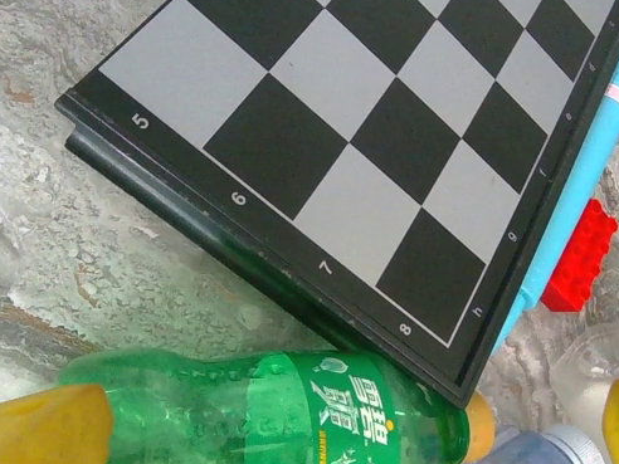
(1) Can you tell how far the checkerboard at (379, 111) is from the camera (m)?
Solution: about 0.197 m
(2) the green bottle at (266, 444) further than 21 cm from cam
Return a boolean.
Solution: false
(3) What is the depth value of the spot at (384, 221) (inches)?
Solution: about 7.5 in
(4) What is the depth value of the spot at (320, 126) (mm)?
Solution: about 186 mm
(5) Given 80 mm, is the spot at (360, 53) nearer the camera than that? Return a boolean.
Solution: false
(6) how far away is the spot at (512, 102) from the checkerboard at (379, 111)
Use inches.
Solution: about 3.0 in
